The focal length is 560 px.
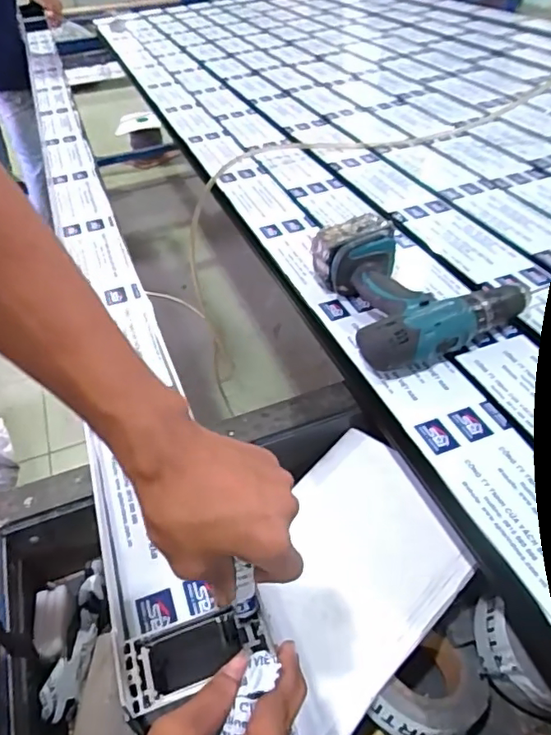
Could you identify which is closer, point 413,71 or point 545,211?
point 545,211

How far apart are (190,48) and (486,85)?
0.992 m

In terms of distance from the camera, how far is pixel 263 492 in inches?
13.69

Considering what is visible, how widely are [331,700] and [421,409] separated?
29.1cm

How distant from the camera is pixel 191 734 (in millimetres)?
327

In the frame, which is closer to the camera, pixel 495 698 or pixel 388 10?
pixel 495 698

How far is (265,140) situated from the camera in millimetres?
1204

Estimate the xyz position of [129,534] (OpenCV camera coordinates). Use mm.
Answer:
(-134, 153, 511)

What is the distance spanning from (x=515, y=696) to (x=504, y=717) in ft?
0.115

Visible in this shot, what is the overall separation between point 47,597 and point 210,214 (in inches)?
86.46

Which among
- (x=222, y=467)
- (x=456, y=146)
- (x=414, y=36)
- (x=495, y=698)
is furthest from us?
(x=414, y=36)

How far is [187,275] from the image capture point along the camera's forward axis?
7.395 feet

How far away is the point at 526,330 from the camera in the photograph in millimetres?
680

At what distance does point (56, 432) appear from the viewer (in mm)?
1859

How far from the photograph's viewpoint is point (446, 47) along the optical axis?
154.6cm

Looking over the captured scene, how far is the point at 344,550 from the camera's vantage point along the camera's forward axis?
0.596 m

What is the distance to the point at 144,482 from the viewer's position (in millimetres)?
332

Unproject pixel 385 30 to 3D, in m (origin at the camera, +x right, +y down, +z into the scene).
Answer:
(0.346, -1.064, 1.759)

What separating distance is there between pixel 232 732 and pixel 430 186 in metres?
0.890

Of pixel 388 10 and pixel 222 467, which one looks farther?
pixel 388 10

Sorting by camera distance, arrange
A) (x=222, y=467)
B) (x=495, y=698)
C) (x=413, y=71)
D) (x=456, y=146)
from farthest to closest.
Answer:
(x=413, y=71) → (x=456, y=146) → (x=495, y=698) → (x=222, y=467)

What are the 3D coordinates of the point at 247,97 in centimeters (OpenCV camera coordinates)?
(-7.3, -69.8, 144.1)

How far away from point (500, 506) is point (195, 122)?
1.139 metres
